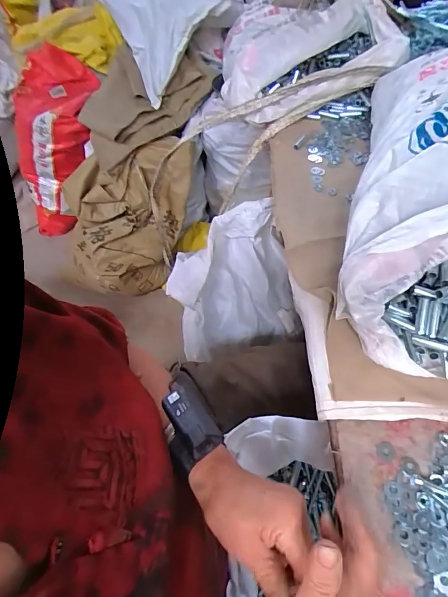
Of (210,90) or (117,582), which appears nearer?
(117,582)

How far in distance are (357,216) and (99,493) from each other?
1.389 ft

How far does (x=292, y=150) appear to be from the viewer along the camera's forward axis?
709 millimetres

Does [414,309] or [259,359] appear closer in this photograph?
[414,309]

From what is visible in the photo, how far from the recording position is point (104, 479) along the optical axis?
10.87 inches

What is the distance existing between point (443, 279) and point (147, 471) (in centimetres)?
39.3

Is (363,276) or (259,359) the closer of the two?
(363,276)

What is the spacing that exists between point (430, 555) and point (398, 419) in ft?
0.425

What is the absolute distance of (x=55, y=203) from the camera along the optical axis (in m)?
1.176

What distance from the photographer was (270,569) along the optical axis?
0.313 meters

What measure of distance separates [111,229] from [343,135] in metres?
0.614

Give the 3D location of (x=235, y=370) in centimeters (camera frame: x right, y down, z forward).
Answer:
(1.9, 11.7, 61.7)

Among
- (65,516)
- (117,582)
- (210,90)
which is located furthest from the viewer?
(210,90)

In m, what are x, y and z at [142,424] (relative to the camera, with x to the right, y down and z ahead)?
(-0.068, 0.106, 0.319)

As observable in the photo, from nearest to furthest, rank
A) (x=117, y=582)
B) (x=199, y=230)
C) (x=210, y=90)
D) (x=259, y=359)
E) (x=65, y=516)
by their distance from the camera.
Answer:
(x=65, y=516), (x=117, y=582), (x=259, y=359), (x=210, y=90), (x=199, y=230)

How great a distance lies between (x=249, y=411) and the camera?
552 millimetres

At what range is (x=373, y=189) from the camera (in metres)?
0.478

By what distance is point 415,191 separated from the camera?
0.465 m

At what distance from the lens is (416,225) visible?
43.4 centimetres

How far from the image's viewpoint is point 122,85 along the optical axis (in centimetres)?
96.3

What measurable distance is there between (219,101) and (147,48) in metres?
0.228

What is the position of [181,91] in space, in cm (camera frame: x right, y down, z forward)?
(-11.0, -53.8, 98.2)

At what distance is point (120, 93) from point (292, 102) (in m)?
0.478
